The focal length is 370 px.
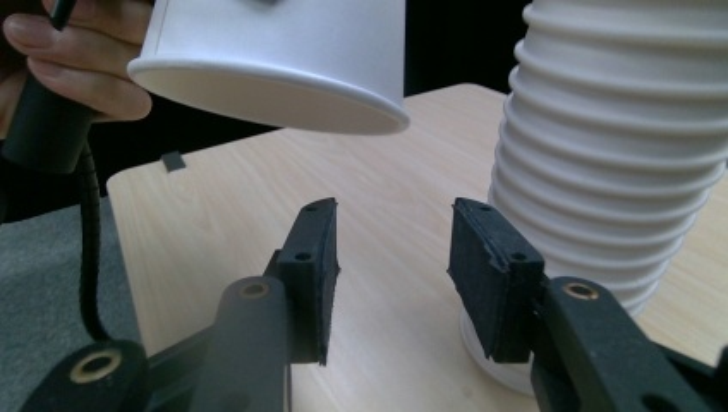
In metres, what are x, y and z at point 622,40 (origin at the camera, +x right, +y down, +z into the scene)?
(0.080, -0.051, 0.114)

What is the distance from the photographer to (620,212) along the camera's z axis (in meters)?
0.14

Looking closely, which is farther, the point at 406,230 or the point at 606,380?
the point at 406,230

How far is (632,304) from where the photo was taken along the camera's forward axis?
6.78 inches

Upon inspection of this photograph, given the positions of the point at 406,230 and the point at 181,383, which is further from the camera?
the point at 406,230

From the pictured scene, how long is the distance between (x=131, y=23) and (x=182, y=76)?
0.06 m

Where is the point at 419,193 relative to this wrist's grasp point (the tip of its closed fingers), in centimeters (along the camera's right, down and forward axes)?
(5.0, -2.0, 27.9)

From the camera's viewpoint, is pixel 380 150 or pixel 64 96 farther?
pixel 380 150

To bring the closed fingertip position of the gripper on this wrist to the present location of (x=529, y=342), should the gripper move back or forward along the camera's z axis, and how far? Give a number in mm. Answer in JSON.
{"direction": "back", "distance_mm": 37}

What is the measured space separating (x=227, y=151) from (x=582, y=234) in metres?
0.42

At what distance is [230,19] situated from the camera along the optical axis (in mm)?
94

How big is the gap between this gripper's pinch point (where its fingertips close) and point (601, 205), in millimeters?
89

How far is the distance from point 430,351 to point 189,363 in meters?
0.20

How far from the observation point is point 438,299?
10.78 inches

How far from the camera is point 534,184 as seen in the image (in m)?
0.16

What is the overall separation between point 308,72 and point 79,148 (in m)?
0.12

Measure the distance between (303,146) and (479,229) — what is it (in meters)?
0.41

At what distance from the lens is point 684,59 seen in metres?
0.11

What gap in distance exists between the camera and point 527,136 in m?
0.15

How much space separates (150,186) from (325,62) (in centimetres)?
37.6

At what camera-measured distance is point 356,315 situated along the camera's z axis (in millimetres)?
263

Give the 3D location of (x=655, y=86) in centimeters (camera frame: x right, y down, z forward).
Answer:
(9.0, -3.7, 11.4)

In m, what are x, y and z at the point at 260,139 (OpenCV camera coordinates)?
(-0.137, -0.087, 0.497)

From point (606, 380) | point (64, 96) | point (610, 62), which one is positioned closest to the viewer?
point (606, 380)

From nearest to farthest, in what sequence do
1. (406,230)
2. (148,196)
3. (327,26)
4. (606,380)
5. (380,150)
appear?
(606,380) < (327,26) < (406,230) < (148,196) < (380,150)

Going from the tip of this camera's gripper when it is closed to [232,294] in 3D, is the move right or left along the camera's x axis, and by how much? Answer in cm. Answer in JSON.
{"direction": "left", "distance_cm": 3.3}

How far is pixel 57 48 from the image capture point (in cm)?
13.2
